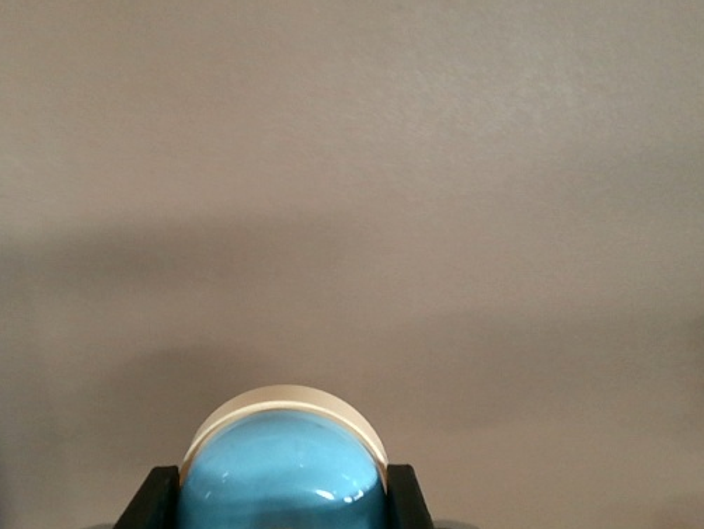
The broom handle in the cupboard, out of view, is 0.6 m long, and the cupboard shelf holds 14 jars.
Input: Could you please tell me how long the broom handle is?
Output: The broom handle is 0.6 m long.
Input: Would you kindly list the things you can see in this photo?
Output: Blue rounded object with cream rim, black gripper fingers, plain beige surface
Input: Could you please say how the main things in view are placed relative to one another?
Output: A glossy blue rounded object with a cream rim is between two black gripper fingers.
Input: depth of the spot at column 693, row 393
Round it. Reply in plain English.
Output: The camera is 0.30 m from the spot at column 693, row 393.
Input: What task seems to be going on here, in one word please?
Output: Grasping
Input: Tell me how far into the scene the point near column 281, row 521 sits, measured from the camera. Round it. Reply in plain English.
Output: Close to 0.12 m.
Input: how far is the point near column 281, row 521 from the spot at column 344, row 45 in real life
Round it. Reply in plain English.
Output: Estimated: 0.21 m.
